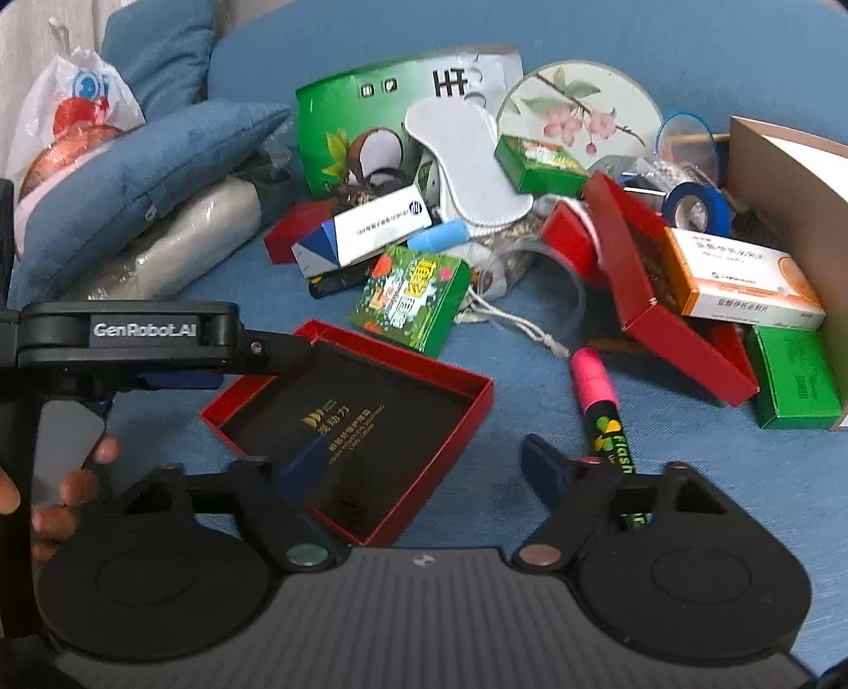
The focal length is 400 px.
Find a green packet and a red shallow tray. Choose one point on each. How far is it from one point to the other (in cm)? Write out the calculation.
Green packet: at (413, 292), depth ≈ 23.3 cm
Red shallow tray: at (466, 383), depth ≈ 19.6 cm
Offset in the image plane ≈ 5.8 cm
Depth offset = 23.3 - 19.6 = 3.7 cm
Total distance = √(offset in the image plane² + depth offset²) = √(5.8² + 3.7²) = 6.9 cm
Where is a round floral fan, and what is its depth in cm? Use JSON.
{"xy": [587, 108], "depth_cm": 34.6}
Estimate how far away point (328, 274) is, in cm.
30.3
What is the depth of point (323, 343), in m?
0.255
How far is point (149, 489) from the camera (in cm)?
6.5
